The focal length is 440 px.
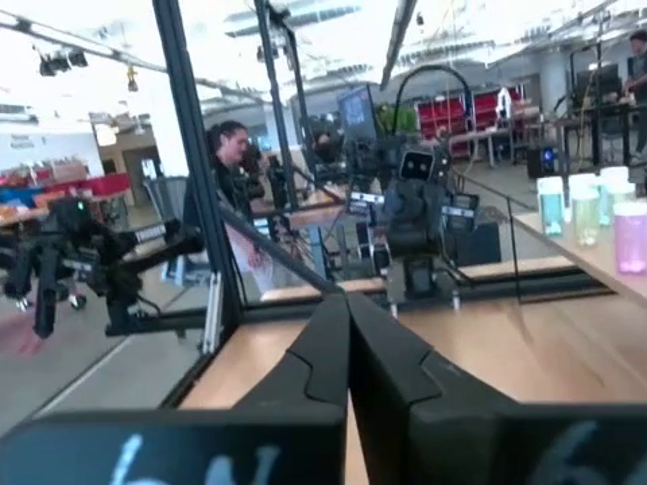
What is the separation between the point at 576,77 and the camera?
4.439 m

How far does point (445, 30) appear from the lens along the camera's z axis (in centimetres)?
436.0

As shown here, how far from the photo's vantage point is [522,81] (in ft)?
14.679

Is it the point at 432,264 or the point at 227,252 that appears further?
the point at 227,252

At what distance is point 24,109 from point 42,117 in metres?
0.159

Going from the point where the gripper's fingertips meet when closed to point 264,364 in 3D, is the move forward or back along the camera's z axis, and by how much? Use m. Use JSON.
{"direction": "forward", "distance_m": 0.558}

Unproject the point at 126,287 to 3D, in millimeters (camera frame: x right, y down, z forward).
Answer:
(-406, 93, 875)

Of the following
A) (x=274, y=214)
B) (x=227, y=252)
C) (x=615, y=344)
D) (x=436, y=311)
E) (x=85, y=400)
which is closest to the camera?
(x=615, y=344)

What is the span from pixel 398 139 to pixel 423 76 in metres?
3.979

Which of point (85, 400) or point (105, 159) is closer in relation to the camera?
point (85, 400)

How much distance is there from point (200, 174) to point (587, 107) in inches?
190.13

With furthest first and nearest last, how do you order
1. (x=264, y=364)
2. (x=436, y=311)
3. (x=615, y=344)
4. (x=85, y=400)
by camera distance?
1. (x=85, y=400)
2. (x=436, y=311)
3. (x=264, y=364)
4. (x=615, y=344)

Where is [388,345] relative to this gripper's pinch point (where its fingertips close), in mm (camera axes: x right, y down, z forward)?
(4, 1, -31)

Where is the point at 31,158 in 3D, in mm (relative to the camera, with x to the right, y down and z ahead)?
(-2804, -809, 4035)

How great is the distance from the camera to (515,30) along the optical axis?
4.353 meters

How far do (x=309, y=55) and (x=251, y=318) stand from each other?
4096 mm

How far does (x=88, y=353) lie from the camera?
3142 mm

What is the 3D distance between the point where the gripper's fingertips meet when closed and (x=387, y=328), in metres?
0.027

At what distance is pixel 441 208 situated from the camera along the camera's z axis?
0.612 meters

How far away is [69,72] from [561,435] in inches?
205.90

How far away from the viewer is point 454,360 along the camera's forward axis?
0.588m

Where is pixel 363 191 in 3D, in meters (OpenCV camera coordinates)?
(0.057, -0.073, 0.630)

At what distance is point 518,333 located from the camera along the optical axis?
24.79 inches

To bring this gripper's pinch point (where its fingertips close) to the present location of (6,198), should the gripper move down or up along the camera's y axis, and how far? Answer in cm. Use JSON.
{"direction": "up", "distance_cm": 36.1}

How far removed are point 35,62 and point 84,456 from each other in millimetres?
5166

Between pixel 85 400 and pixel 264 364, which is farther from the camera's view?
pixel 85 400

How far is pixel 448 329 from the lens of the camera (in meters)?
0.675
